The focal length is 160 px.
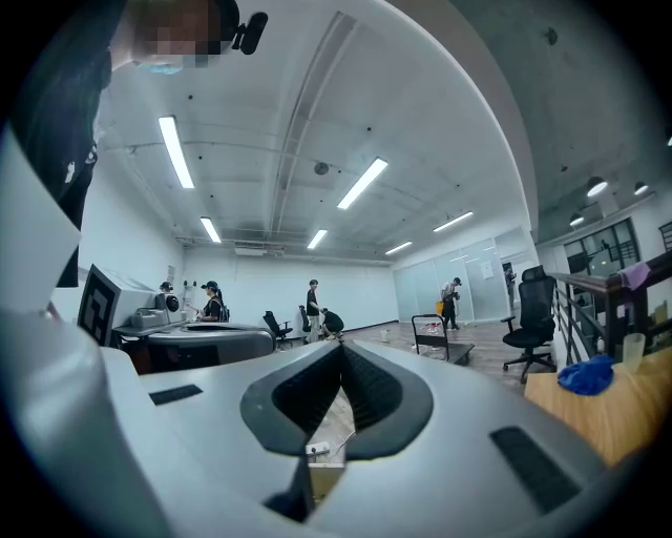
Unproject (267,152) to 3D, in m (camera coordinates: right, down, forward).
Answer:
(-1.259, -1.904, 2.292)

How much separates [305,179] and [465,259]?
5.111m

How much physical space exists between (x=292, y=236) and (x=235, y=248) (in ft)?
6.105

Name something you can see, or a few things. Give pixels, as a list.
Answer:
- blue wad [585, 375]

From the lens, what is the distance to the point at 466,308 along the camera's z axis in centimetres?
403.0

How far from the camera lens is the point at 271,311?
475.9 cm

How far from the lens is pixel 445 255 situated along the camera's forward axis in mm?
4856

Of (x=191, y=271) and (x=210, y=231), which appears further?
(x=191, y=271)

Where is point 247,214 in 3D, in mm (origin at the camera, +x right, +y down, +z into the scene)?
(-2478, -1280, 3809)

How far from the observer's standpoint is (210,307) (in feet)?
6.430

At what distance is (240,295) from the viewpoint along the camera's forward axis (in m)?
4.528

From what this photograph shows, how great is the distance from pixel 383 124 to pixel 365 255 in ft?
15.594

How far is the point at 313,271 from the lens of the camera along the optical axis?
5668mm

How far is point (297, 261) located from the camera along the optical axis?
5567 mm

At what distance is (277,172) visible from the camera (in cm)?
252.8

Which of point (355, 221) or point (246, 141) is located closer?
point (246, 141)

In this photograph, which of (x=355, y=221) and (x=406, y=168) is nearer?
(x=406, y=168)

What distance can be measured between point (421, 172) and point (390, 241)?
3.693 metres
